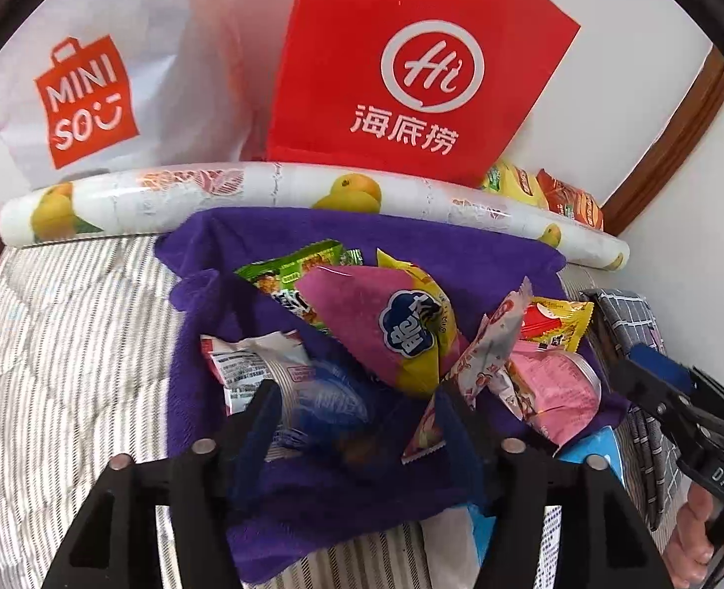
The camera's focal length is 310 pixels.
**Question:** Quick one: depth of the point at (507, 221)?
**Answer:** 28 cm

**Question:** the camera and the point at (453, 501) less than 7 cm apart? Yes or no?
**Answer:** no

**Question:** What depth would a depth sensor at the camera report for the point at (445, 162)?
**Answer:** 27 cm

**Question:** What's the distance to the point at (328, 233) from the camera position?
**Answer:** 22 cm

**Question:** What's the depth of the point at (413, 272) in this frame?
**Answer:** 17 cm

